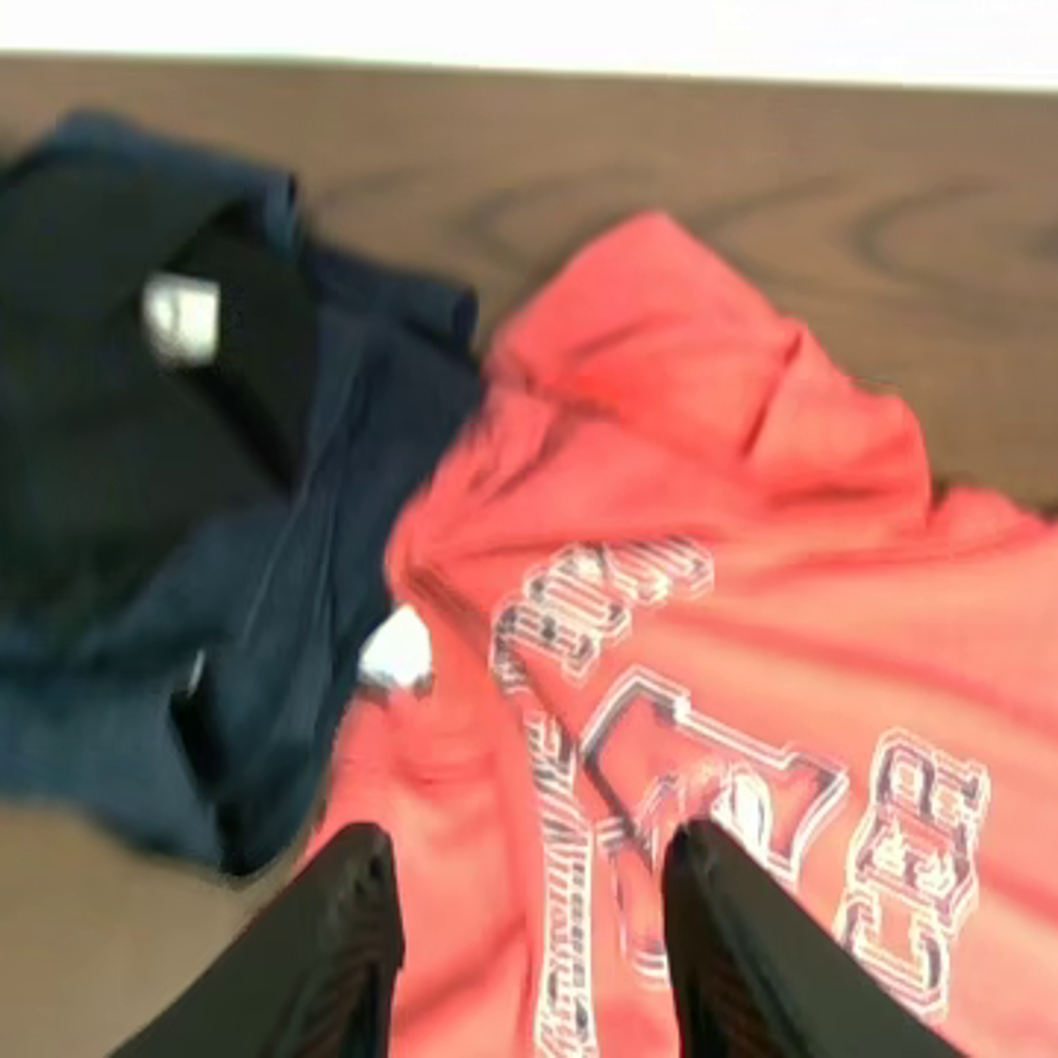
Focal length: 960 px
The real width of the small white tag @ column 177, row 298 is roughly 1.0 inches.
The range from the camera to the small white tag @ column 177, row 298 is 13.6 inches.
